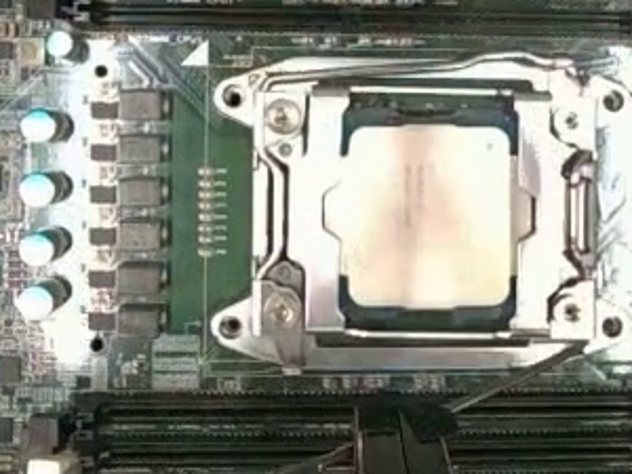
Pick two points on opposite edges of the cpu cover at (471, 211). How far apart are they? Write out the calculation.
True span ≈ 8.3 cm
Endpoints: (253, 211), (597, 211)
Span in the image = 597 - 253 = 344 px
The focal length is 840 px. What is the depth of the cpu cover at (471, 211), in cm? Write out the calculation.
Distance = focal length · true span / span in the image = 840 · 8.3 / 344 = 20.3 cm
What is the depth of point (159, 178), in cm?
19.8
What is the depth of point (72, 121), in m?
0.20
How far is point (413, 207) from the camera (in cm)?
19.8
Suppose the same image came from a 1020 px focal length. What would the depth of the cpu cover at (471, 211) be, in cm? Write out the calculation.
Distance = focal length · true span / span in the image = 1020 · 8.3 / 344 = 24.6 cm
